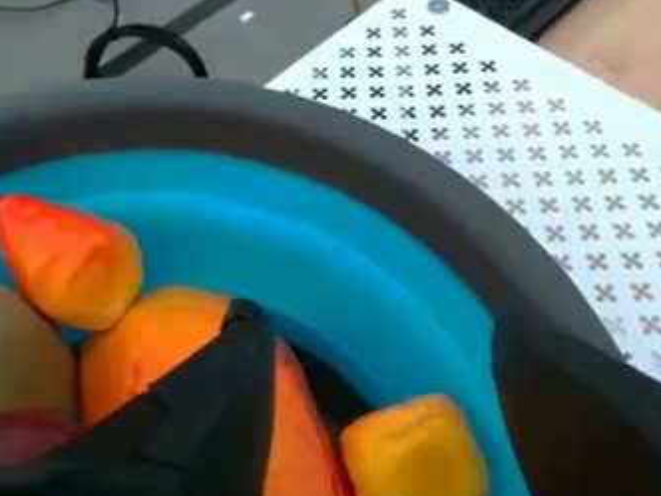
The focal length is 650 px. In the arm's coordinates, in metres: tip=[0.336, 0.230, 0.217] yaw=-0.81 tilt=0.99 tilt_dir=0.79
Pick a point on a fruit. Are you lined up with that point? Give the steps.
Fruit: at (411, 451)
Going straight down, the gripper lands at: (376, 391)
Gap right in the image ≈ 0.005 m
Gap up in the image ≈ -0.013 m
Image right, in the arm's axes = (cos(yaw), sin(yaw)) = (cos(-0.81), sin(-0.81)) = (0.689, -0.724)
Image up, in the arm's axes = (-sin(yaw), cos(yaw)) = (0.724, 0.689)
Move = gap right × image right + gap up × image up = 0.005 × (0.689, -0.724) + (-0.013) × (0.724, 0.689) = (-0.006, -0.013) m
Goal = tip + move = (0.336, 0.230) + (-0.006, -0.013) = (0.330, 0.217) m
Distance to move = √((-0.006)² + (-0.013)²) = 0.014 m
Lined up (within 0.02 m)? 0.014 < 0.02, so yes
